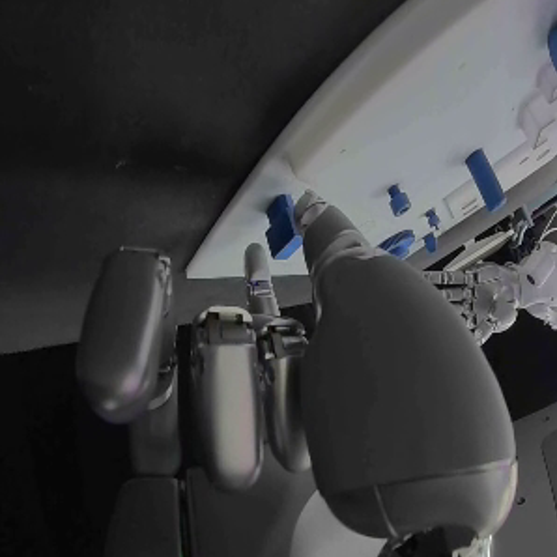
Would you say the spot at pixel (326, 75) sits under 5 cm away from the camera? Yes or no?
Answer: no
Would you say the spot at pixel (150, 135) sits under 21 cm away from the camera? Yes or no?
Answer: yes
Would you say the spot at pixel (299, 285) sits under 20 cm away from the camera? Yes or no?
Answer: no
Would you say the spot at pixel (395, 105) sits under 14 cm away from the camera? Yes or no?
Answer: yes
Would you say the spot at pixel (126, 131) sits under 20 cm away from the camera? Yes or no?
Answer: yes
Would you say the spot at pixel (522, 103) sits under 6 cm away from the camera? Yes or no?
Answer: no
